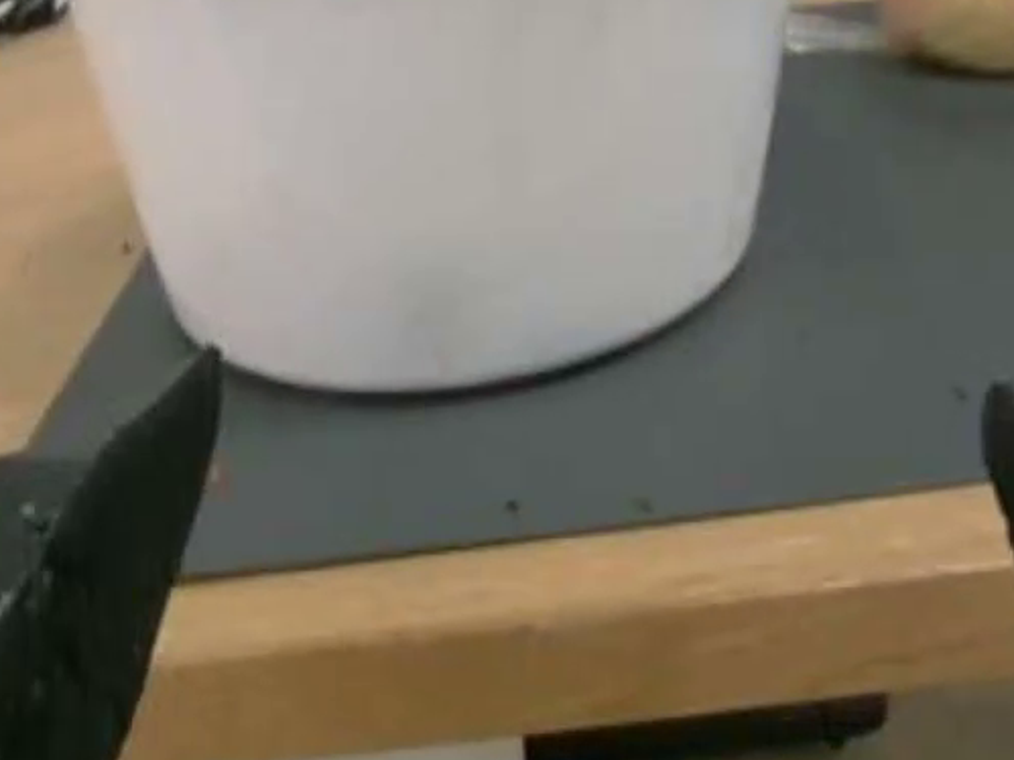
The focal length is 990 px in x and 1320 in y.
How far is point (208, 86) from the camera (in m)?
0.222
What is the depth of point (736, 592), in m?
0.202
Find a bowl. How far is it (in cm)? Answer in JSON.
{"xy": [441, 82], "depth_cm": 21.4}
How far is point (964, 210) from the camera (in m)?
0.316
